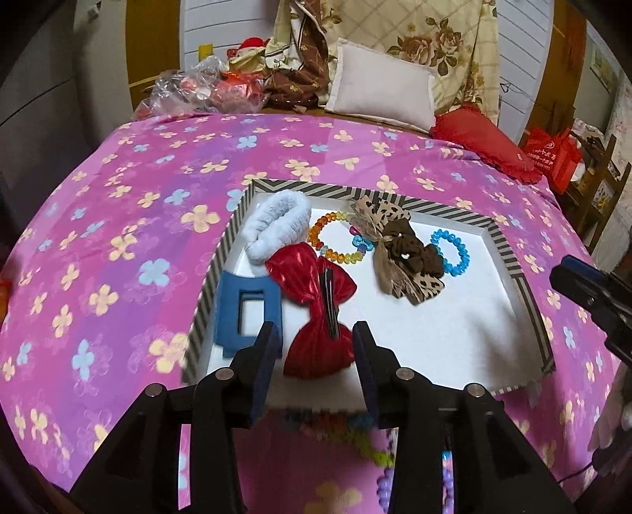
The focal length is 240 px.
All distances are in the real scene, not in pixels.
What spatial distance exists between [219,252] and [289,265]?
62mm

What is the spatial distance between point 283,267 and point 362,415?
4.89 inches

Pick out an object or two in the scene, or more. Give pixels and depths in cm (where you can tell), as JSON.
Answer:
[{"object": "blue rectangular clip", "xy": [245, 308]}, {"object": "multicoloured bead bracelet", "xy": [340, 241]}, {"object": "striped-rim tray", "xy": [510, 259], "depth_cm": 23.6}, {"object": "brown leopard scrunchie", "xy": [407, 261], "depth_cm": 21.6}, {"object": "pale fluffy scrunchie", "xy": [277, 225], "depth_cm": 19.9}, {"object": "red bow clip", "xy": [316, 305], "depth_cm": 17.8}]

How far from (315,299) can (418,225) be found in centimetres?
18.7

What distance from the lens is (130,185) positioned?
308 millimetres

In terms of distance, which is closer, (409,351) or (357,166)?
(409,351)

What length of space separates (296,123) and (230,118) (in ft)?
0.597

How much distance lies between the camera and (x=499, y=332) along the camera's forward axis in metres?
0.201

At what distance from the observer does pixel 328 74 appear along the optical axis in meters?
0.674

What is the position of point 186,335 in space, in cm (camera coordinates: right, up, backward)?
(-10.9, -5.9, -17.7)

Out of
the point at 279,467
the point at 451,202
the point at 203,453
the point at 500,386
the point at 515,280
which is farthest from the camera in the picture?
the point at 451,202

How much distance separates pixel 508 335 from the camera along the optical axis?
19.9 cm

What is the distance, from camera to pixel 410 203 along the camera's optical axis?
27.4 centimetres

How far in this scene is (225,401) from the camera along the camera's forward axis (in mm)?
65

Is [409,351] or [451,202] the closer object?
[409,351]

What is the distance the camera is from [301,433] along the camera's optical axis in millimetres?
141

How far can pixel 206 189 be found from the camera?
0.305 m

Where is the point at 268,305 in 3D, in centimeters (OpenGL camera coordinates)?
(-3.5, -2.9, -17.3)
